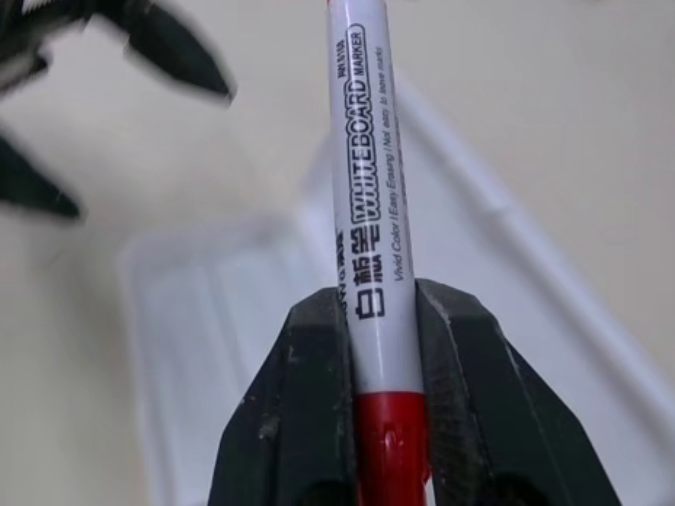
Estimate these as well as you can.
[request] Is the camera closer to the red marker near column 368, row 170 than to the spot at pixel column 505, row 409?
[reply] No
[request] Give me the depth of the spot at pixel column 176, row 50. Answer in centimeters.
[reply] Around 21.5 centimeters
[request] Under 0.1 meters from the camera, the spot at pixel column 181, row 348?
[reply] No
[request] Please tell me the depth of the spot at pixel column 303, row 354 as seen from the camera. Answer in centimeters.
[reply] Around 7.4 centimeters
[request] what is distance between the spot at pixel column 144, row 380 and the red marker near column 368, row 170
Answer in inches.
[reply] Around 6.7 inches
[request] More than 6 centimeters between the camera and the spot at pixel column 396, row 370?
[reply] Yes
